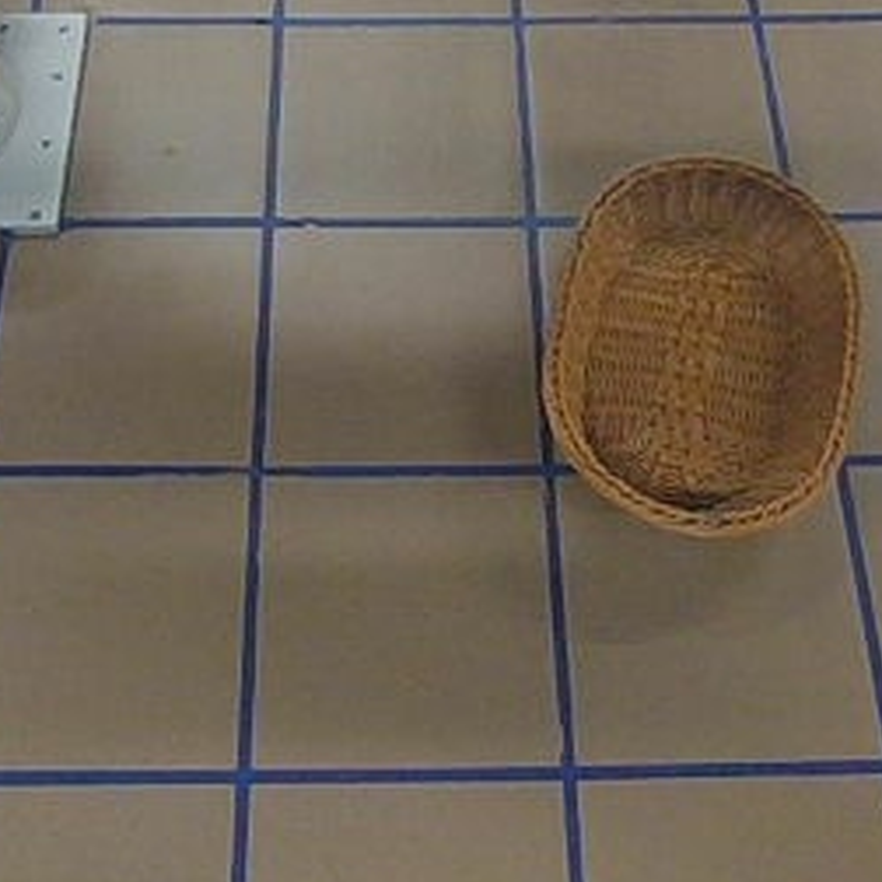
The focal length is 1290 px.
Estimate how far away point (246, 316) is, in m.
1.13
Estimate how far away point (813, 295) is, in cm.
109.3
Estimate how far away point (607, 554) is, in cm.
102.4
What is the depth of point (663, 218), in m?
1.16
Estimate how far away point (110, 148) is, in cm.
122.4
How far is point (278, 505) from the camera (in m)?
1.05
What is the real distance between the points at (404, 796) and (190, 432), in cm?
33.7
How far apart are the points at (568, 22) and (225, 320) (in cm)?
46.8
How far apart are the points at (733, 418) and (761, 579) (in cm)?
13.1
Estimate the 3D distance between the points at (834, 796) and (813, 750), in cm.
3.3
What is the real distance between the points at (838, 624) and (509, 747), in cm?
27.4
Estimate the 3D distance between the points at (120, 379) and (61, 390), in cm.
5.0
